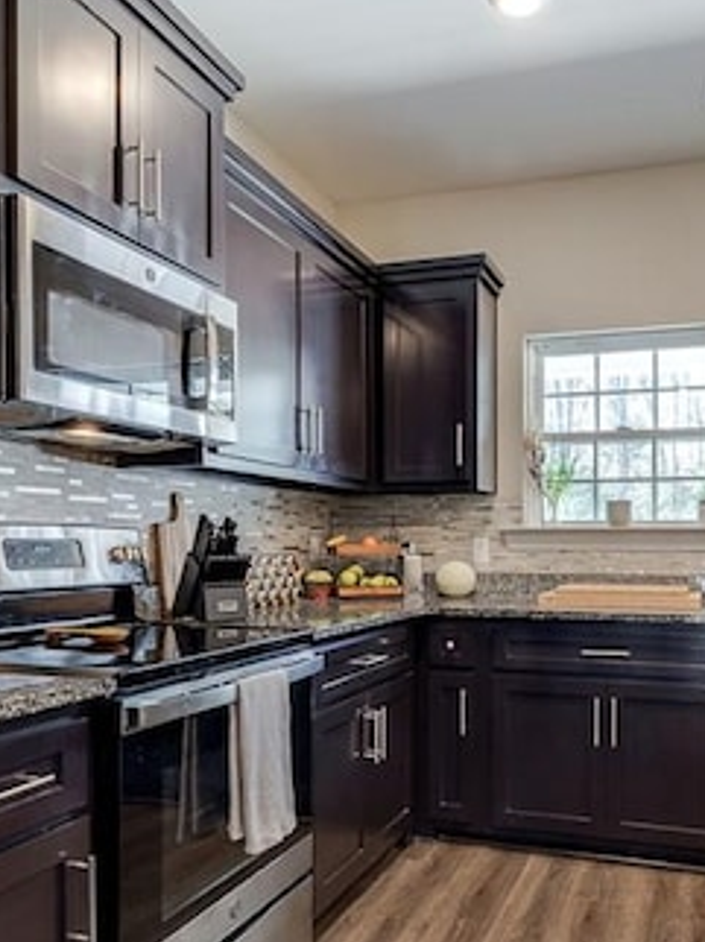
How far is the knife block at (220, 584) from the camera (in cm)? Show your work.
Opposite edges: (224, 554), (223, 623)
Real size ≈ 21.1 cm
Apparent size = √((224 - 223)² + (623 - 554)²) = 69 px
Focal length ≈ 850 px
Depth = focal length × real size / apparent size = 850 × 21.1 / 69 = 259.9 cm
